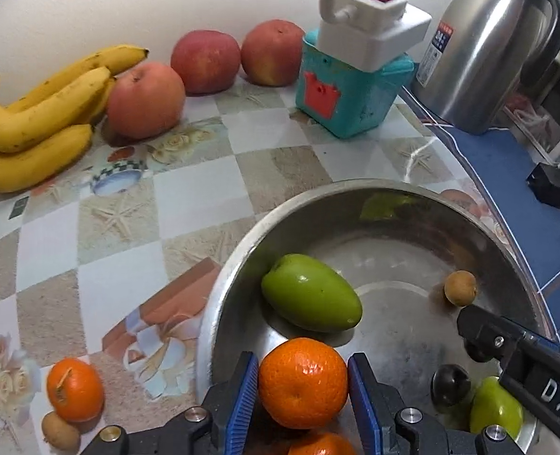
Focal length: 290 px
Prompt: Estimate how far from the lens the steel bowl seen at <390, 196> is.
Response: 18.8 cm.

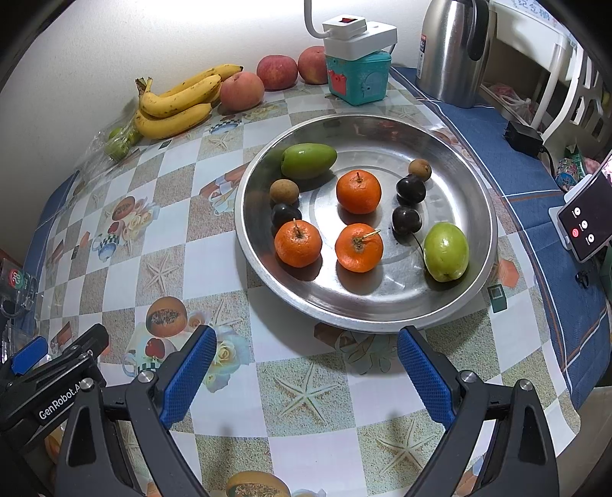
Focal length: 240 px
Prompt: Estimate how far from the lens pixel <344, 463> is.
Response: 12.6 cm.

